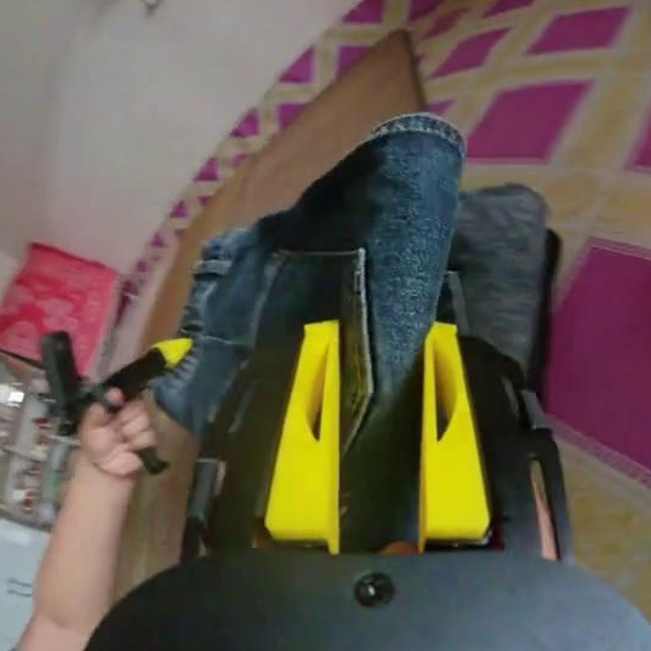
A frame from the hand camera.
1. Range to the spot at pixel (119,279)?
Depth: 9.6 ft.
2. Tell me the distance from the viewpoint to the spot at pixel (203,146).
Approximately 6.0 ft.
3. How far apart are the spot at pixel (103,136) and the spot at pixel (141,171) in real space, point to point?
My estimate is 1.2 ft.
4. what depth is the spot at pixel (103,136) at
That's 5.8 ft.
